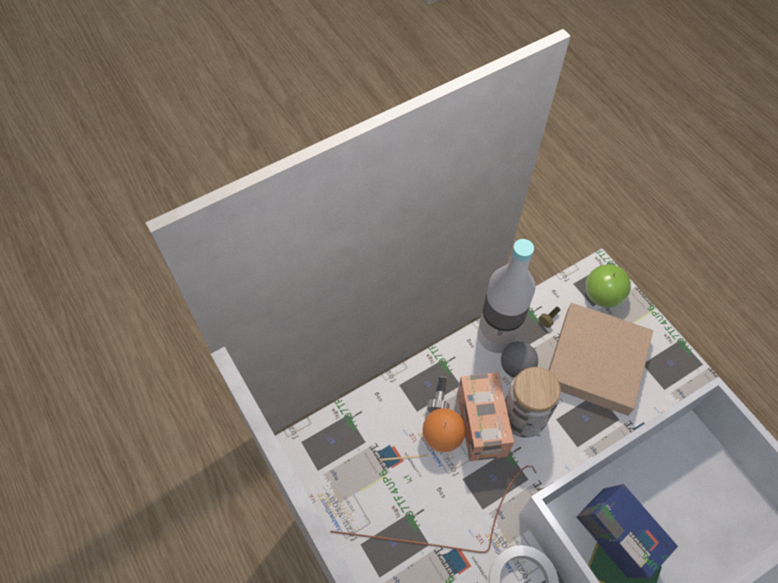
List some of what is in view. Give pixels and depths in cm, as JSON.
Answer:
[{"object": "box", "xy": [600, 358], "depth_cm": 129.7}]

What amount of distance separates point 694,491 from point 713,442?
97mm

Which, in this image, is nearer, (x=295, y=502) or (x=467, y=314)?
(x=295, y=502)

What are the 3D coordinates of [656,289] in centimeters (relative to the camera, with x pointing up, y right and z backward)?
(0.6, 78.6, -213.8)

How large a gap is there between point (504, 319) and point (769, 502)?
53.1 cm

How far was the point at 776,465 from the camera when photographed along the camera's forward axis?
114.6 centimetres

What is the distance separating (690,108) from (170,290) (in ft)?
5.98

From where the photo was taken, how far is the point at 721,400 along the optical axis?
1.20m

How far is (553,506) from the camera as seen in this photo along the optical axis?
3.945ft

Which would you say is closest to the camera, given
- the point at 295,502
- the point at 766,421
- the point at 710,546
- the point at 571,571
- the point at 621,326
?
the point at 295,502

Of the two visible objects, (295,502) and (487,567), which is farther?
(487,567)

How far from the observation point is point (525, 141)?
145.1cm

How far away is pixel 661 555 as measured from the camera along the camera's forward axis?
3.510ft

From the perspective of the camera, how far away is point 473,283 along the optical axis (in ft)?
6.17

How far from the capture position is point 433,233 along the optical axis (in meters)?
1.54

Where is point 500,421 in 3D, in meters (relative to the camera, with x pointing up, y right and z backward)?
(-0.214, 0.183, -1.194)

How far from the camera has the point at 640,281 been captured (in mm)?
2151

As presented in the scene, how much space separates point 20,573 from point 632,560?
56.95 inches
